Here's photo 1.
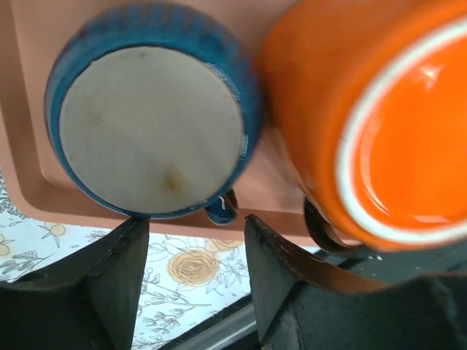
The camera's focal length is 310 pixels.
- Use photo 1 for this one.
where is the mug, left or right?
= left
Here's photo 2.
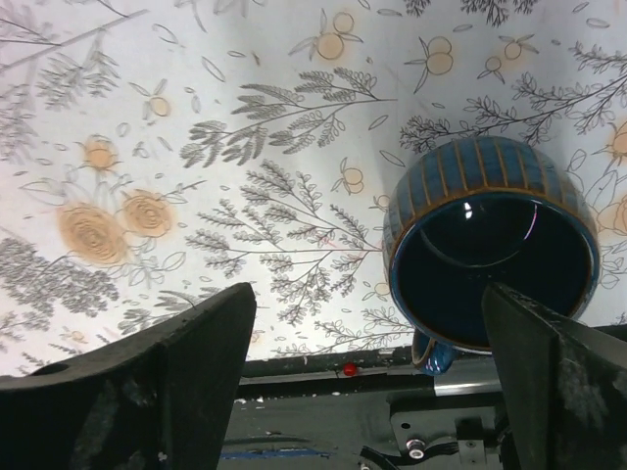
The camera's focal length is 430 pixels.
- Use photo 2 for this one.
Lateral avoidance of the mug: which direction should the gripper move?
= left
